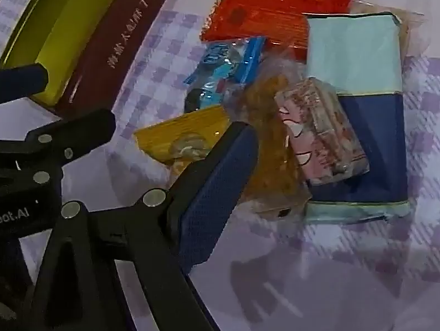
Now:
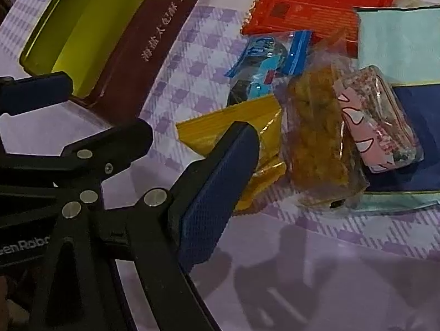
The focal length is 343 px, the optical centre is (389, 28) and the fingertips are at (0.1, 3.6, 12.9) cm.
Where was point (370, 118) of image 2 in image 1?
[309, 131]
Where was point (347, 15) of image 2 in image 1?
[301, 21]
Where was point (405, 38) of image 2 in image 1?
[353, 46]
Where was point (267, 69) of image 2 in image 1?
[219, 77]
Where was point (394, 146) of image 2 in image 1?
[331, 161]
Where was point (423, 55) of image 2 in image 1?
[370, 64]
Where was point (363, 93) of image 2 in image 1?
[301, 106]
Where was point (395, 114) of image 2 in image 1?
[334, 127]
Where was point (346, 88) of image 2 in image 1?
[286, 100]
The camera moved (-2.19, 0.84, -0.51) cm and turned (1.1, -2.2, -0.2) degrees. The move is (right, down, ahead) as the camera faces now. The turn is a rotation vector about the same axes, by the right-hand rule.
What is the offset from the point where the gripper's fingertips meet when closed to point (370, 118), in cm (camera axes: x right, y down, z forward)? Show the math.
Match in image 1: (309, 131)
Lens distortion: too large to triangulate
Depth by eye ≈ 15.1 cm
Right of the camera = (x - centre x) × depth / focal length = (370 - 389) × 15.1 / 343 = -0.8 cm
Down from the camera = (y - centre y) × depth / focal length = (118 - 28) × 15.1 / 343 = 4.0 cm
From the fingertips = (right, down, depth) - fingertips = (-0.8, 4.0, 15.1) - (0.1, 3.6, 12.9) = (-0.9, 0.4, 2.2) cm
Between the fingers? no
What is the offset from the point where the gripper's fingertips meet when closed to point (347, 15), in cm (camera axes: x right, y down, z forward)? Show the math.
Match in image 1: (301, 21)
Lens distortion: small
Without the rotation = (301, 21) rotated by (-1.1, 2.2, 0.2) degrees = (315, 27)
Parallax in x = 315 - 347 = -32 px
Pixels from centre = 315 - 389 = -74 px
Depth = (focal length × move right - pixels from centre × move ahead) / parallax = (343 × (-2.19) - (-74) × (-0.51)) / (-32) = (-751.17 - 37.74) / (-32) = -788.91 / (-32) = 24.7 cm
Right of the camera = (x - centre x) × depth / focal length = (347 - 389) × 24.7 / 343 = -3.0 cm
Down from the camera = (y - centre y) × depth / focal length = (15 - 28) × 24.7 / 343 = -0.9 cm
From the fingertips = (right, down, depth) - fingertips = (-3.0, -0.9, 24.7) - (0.1, 3.6, 12.9) = (-3.1, -4.5, 11.8) cm
Between the fingers? no
